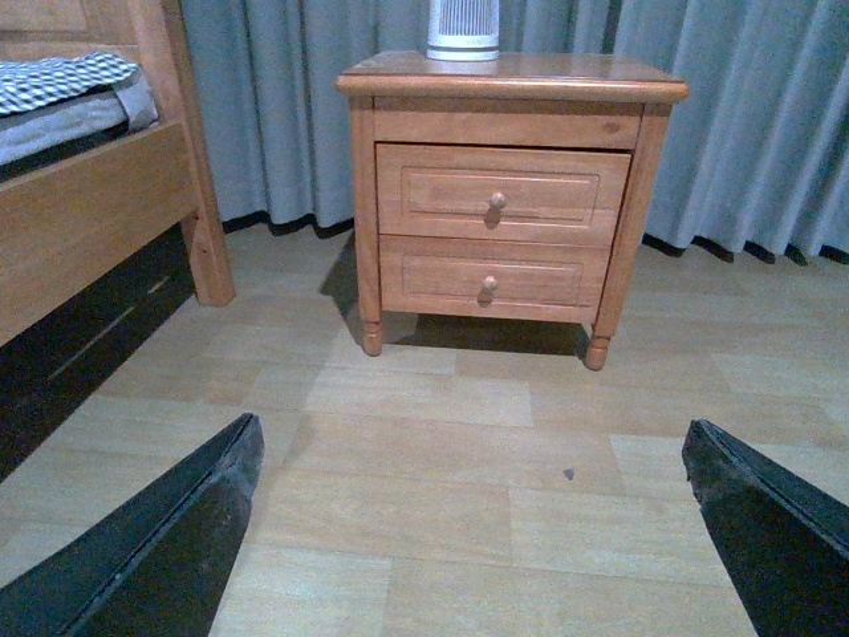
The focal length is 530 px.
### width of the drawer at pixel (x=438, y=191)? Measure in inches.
I'd estimate 5.1 inches.

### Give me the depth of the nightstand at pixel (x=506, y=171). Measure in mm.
That's 749 millimetres.

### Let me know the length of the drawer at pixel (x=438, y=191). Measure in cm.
Looks like 34.9 centimetres.

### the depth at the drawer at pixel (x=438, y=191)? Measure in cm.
The drawer at pixel (x=438, y=191) sits about 77.1 centimetres away.

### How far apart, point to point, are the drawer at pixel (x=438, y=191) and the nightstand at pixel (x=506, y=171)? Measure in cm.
My estimate is 10.0 centimetres.

